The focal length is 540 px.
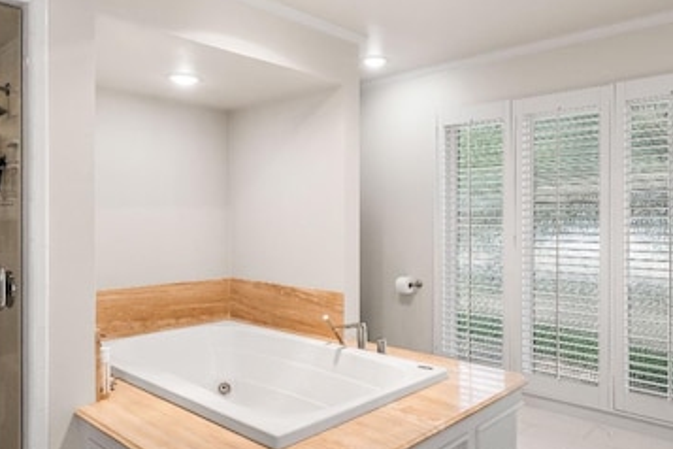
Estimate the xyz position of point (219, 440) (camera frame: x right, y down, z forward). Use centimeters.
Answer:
(-43, 80, 200)

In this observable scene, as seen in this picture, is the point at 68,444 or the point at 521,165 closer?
the point at 68,444

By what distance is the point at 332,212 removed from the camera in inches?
137

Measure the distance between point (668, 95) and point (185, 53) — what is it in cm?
273

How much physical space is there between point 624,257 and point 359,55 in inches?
84.3

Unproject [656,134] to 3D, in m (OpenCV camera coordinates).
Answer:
(1.89, -0.53, 3.10)

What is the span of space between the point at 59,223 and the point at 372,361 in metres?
1.65

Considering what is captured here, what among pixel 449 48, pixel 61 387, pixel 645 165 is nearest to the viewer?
pixel 61 387

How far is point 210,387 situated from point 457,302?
185 cm

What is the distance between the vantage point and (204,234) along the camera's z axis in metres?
4.19

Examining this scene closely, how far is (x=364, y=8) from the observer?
3.07 m

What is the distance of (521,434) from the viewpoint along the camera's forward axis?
10.6 ft

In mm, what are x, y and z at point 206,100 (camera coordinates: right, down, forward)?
(-942, -899, 3978)

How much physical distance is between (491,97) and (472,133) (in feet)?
0.92

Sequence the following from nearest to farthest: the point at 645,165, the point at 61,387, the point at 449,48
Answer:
the point at 61,387
the point at 645,165
the point at 449,48

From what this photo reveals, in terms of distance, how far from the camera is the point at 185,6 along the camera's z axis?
265 cm

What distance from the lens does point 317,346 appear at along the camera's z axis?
127 inches

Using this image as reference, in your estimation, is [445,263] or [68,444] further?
[445,263]

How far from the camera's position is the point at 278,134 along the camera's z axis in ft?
12.8

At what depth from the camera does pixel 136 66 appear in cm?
312

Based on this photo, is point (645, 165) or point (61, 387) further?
point (645, 165)

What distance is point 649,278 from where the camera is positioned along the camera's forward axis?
123 inches

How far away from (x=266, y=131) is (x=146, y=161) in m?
0.88
